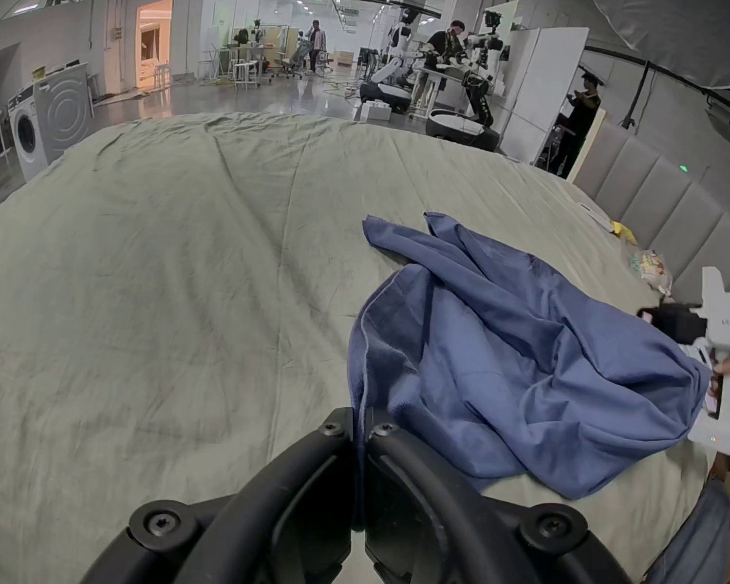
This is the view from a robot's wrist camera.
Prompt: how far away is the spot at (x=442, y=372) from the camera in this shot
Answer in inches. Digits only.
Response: 8.6

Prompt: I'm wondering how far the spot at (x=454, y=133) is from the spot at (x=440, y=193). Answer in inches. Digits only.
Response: 87.9

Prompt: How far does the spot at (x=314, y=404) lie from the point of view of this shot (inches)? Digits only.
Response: 7.7

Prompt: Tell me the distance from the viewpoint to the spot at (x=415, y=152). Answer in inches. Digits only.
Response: 25.6

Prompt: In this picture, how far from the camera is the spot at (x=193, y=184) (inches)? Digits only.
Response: 14.4

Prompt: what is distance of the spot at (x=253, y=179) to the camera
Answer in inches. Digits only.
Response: 15.8

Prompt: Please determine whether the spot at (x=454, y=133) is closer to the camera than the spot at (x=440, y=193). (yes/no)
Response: No

